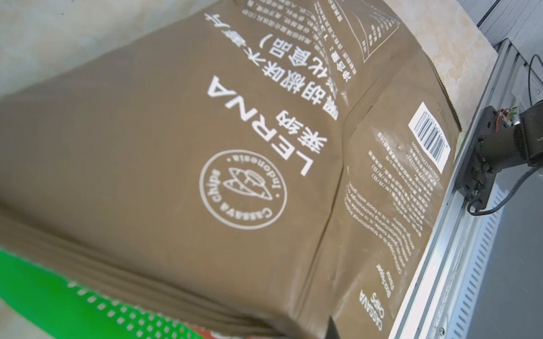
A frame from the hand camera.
Operator: For the surface at x=323, y=48 and the surface at x=208, y=87, how much farther from the camera is the first? Reply in plain English.
Robot: Roughly 1.0 inches farther from the camera.
Operator: What's the range from the camera to the surface at x=86, y=92? Reply in plain English.
Robot: About 4.2 inches from the camera.
Operator: What distance is the surface at x=112, y=181 from the camera at? Reply in plain English.
Robot: That's 3.4 inches.
